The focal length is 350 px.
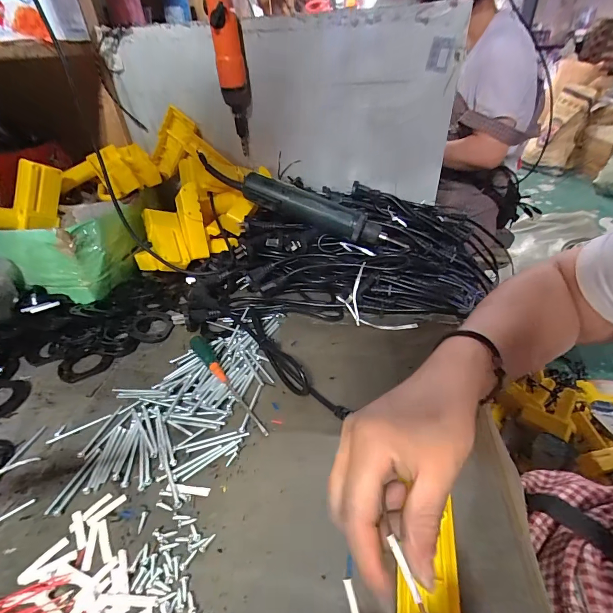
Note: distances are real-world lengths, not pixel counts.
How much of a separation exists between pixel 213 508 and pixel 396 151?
0.551m

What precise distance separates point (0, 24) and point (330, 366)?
0.618 metres

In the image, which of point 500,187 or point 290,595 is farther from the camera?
point 500,187

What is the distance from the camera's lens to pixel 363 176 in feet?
1.955

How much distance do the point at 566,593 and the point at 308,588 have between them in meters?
0.201

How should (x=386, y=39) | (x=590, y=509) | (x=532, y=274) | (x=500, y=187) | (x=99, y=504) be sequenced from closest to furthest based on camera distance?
(x=99, y=504)
(x=532, y=274)
(x=590, y=509)
(x=386, y=39)
(x=500, y=187)

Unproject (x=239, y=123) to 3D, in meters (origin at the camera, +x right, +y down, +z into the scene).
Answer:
(-0.110, -0.299, 0.570)

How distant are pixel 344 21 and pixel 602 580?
61.9 centimetres

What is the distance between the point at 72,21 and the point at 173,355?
485 millimetres

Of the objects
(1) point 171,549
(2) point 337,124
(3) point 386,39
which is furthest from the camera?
(2) point 337,124

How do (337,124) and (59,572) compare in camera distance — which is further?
(337,124)

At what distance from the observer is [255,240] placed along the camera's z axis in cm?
52.4

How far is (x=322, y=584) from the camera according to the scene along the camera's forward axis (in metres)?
0.229

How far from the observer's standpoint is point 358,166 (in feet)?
1.916

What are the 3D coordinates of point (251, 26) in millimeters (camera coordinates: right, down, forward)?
(-74, -380, 473)

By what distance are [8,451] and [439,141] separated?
67.9cm

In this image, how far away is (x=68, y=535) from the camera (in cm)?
26.2

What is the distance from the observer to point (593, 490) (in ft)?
1.157

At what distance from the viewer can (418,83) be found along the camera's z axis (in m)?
0.491

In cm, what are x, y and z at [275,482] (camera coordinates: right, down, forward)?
(-2.6, 14.6, 28.8)

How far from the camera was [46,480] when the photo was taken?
0.302 meters

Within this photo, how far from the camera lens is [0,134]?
593 mm
